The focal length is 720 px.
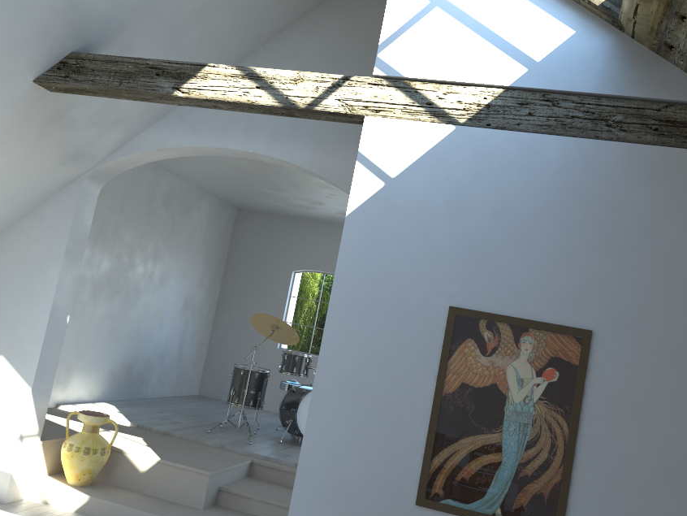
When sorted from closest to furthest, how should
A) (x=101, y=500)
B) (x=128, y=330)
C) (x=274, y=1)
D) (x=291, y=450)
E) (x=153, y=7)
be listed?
(x=153, y=7)
(x=274, y=1)
(x=101, y=500)
(x=291, y=450)
(x=128, y=330)

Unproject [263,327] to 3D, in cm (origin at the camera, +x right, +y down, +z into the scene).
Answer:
(-93, 81, 842)

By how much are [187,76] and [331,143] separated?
1.39 meters

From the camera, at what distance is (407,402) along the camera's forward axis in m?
3.85

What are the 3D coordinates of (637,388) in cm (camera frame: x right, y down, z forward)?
(146, 65, 356)

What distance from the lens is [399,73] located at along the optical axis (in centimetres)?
415

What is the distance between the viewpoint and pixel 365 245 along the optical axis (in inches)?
159

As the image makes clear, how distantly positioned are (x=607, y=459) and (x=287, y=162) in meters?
3.24

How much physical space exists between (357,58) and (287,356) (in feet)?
12.9

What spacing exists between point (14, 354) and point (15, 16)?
2930 millimetres

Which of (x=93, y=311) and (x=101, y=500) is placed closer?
(x=101, y=500)

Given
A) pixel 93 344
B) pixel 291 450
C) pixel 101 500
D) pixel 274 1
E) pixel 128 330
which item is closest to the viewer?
pixel 274 1

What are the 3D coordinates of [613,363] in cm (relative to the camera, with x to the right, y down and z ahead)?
(136, 53, 361)

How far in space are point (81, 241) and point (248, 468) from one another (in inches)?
105

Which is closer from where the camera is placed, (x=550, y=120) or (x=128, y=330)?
(x=550, y=120)

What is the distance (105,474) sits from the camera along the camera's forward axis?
21.1 feet

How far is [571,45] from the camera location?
12.8 feet

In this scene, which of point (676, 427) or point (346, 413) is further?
point (346, 413)

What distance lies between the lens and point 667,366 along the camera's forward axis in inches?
139

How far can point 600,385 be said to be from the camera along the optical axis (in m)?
3.61

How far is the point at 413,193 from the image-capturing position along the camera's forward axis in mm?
4016

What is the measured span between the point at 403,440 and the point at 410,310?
0.69 metres

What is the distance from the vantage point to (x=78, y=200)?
6.11m
